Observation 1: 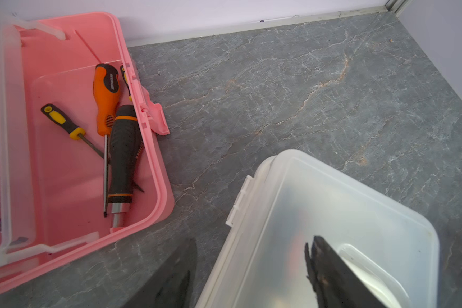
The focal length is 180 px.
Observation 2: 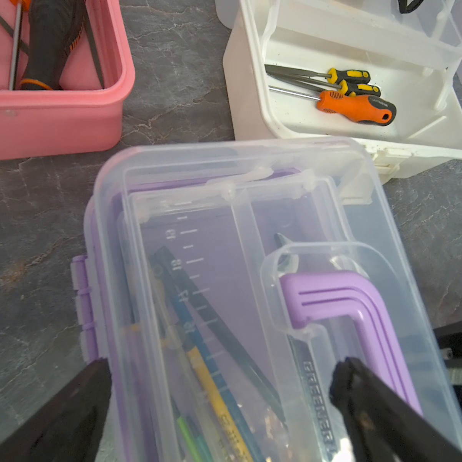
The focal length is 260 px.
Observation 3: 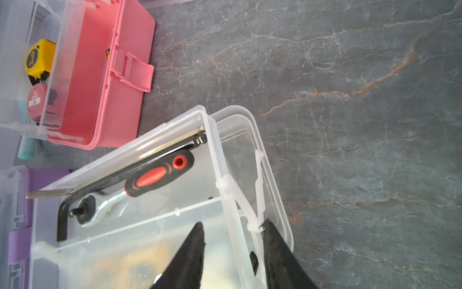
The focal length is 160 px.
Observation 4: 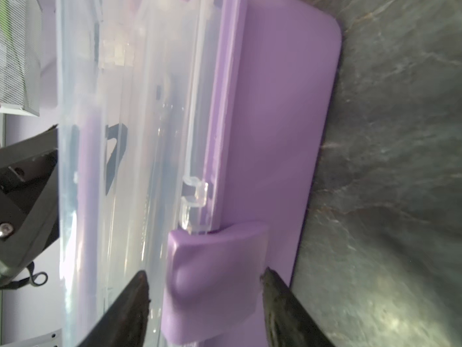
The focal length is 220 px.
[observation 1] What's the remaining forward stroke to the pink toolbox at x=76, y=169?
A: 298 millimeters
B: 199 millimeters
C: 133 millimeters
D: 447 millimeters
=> C
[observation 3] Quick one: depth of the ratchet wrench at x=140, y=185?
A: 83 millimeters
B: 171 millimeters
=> B
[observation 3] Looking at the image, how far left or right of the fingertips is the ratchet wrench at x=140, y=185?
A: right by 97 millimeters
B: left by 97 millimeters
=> B
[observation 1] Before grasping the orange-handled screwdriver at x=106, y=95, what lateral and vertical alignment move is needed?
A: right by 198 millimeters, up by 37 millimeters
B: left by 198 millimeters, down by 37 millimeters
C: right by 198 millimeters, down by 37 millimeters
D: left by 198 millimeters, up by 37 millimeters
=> D
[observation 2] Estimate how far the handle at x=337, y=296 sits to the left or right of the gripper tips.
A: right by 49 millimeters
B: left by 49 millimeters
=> A
